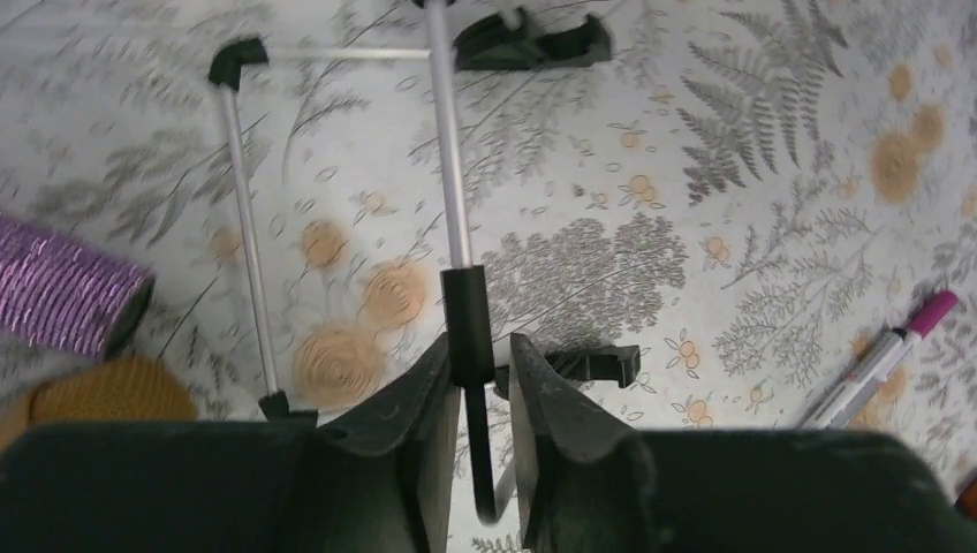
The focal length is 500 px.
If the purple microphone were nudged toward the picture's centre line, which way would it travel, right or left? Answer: right
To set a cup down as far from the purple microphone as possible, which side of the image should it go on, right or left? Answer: right
